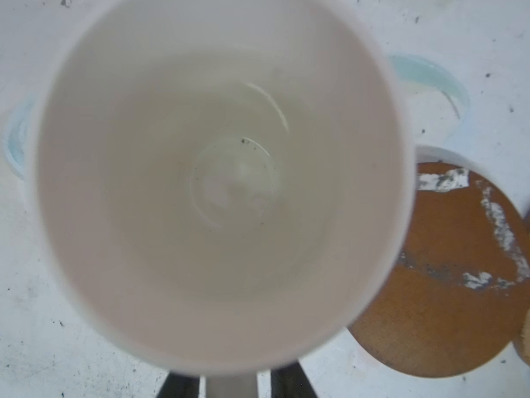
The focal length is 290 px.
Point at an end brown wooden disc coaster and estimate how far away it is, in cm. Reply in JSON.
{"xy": [443, 316], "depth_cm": 15.9}
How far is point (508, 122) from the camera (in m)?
0.172
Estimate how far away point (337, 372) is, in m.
0.170
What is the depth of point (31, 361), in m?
0.174
